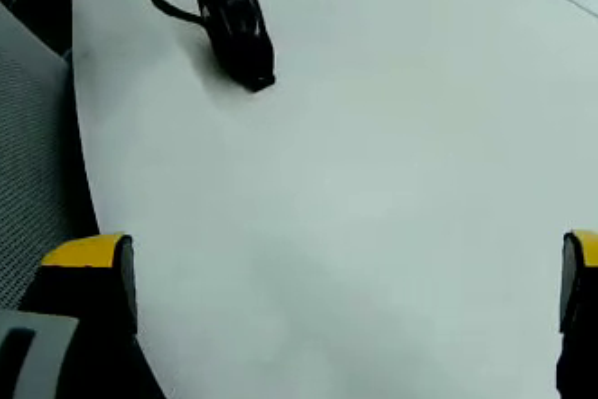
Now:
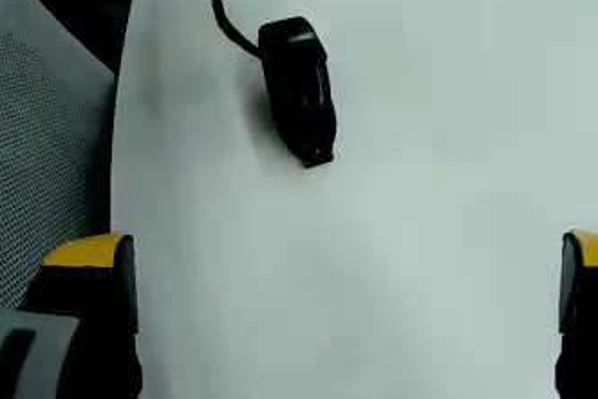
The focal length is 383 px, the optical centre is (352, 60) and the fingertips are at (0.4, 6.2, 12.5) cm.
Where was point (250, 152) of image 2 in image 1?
[199, 89]
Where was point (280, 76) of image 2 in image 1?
[219, 15]
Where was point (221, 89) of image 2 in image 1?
[167, 52]
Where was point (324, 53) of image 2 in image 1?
out of view
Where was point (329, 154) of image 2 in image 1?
[271, 77]
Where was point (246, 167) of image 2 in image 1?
[199, 103]
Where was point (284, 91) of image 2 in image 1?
[224, 26]
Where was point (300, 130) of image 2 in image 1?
[242, 62]
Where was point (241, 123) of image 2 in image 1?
[189, 72]
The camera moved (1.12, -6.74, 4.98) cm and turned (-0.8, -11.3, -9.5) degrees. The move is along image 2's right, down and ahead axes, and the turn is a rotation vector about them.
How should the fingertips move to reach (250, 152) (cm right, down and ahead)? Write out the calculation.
In image 1: (199, 89)
Lens distortion: small
With the camera's turn undone = (199, 89) rotated by (0.8, 11.3, 9.5) degrees = (279, 64)
Disparity in y = 64 - 152 = -88 px
Pixels from centre = 64 - 60 = 4 px
Depth = (focal length * move down - pixels from centre * move ahead) / disparity = (383 * (-6.74) - 4 * 4.98) / (-88) = (-2581.42 - 19.92) / (-88) = -2601.34 / (-88) = 29.6 cm
Right of the camera ≈ -8.2 cm
Down from the camera ≈ 7.4 cm
Offset = (right, down, depth) - fingertips = (-8.2, 7.4, 29.6) - (0.4, 6.2, 12.5) = (-8.6, 1.2, 17.1) cm
Between the fingers? no
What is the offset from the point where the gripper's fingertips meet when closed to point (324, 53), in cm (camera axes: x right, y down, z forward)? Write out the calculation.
In image 1: out of view, so can't triangulate
Estimated depth ≈ 27.5 cm
Right of the camera = (x - centre x) * depth / focal length = (324 - 352) * 27.5 / 383 = -2.0 cm
Down from the camera = (y - centre y) * depth / focal length = (53 - 60) * 27.5 / 383 = -0.5 cm
Offset = (right, down, depth) - fingertips = (-2.0, -0.5, 27.5) - (0.4, 6.2, 12.5) = (-2.4, -6.7, 15.0) cm
Between the fingers? no
